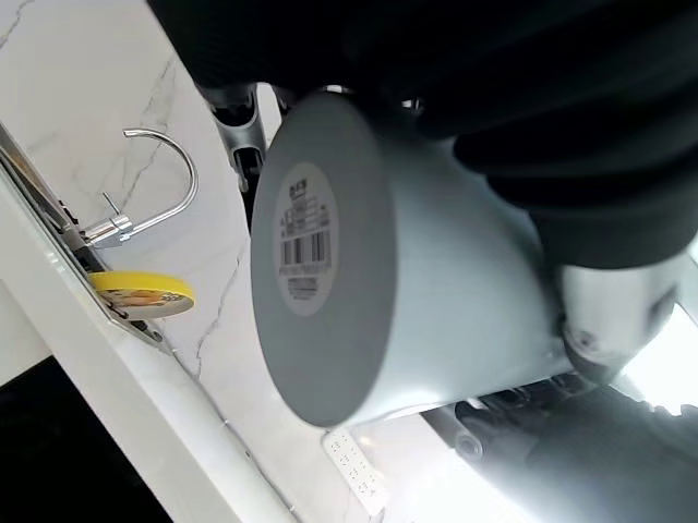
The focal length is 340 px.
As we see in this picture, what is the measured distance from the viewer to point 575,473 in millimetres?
113

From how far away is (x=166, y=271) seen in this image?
2.253ft

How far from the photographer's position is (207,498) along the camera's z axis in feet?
0.825

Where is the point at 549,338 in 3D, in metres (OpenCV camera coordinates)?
(0.050, 0.015, 0.089)

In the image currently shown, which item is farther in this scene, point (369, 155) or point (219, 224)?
point (219, 224)

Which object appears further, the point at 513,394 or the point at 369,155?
the point at 513,394

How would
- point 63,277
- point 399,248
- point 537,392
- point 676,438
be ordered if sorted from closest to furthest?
point 399,248 → point 676,438 → point 537,392 → point 63,277

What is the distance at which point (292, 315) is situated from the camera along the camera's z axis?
0.092 meters

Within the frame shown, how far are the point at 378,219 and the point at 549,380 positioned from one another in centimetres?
10.2

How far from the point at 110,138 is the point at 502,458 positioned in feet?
2.768

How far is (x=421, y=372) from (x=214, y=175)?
2.469ft

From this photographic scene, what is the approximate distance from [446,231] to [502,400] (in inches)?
3.75

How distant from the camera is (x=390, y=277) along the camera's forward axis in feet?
0.205

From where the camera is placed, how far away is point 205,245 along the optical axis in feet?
2.304

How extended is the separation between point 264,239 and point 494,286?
6.7 centimetres

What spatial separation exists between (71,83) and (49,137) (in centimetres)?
11.8

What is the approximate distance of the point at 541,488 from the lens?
0.119 meters

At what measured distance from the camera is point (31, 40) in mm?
653

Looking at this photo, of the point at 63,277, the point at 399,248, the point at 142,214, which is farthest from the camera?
the point at 142,214

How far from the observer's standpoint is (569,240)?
0.062 meters

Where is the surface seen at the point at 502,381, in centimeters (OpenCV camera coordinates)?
(3.7, 2.6, 8.7)

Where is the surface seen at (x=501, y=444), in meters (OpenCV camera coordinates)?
(0.055, 0.061, 0.129)
